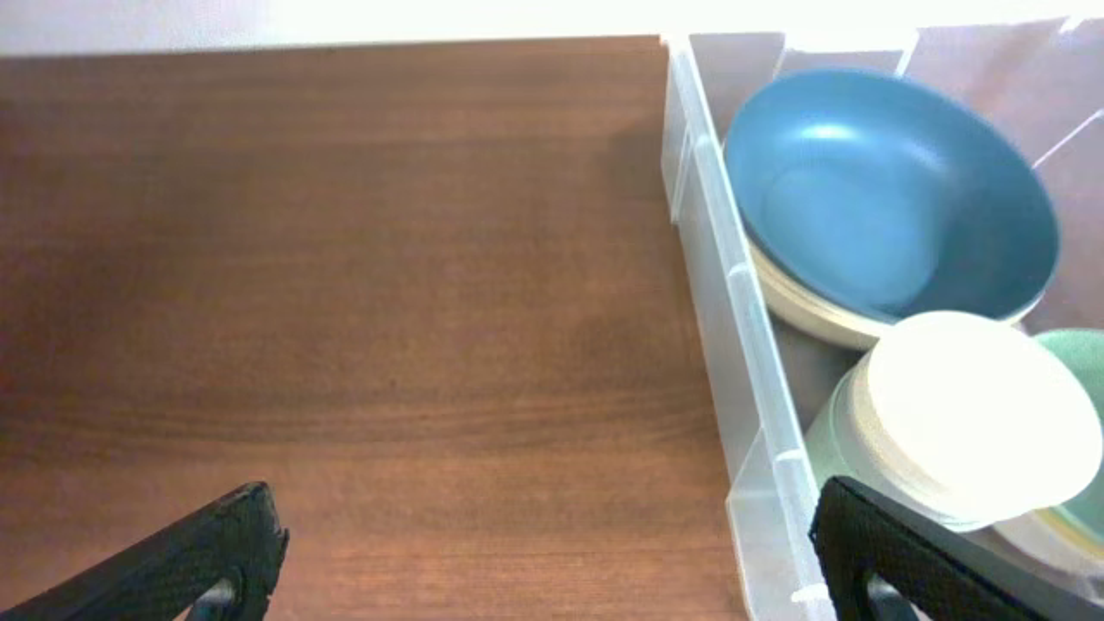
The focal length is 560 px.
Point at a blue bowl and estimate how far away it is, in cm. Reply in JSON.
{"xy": [894, 204], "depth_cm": 39.5}
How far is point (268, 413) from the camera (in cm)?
34.7
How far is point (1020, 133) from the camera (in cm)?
45.4
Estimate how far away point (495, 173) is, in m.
0.458
